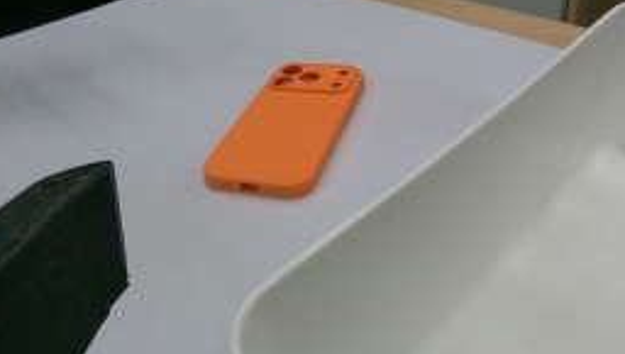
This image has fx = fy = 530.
### How far away does the spot at pixel x=32, y=213 sit from the point where this was shot, in cm?
7

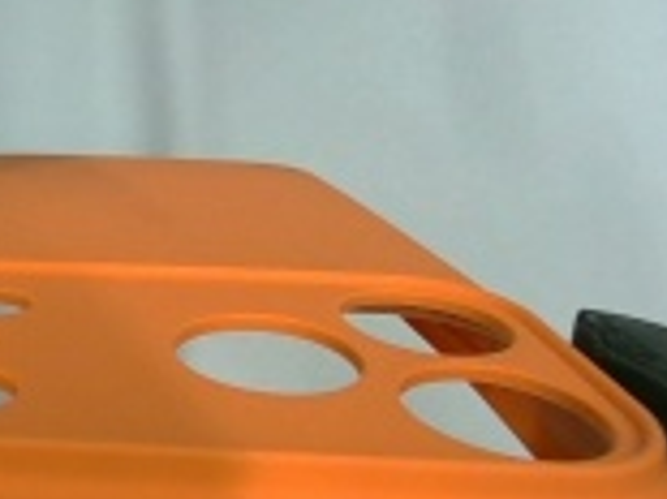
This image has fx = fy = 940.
### How far away does the spot at pixel x=79, y=247 sit from the point where this was shot, in cm?
10

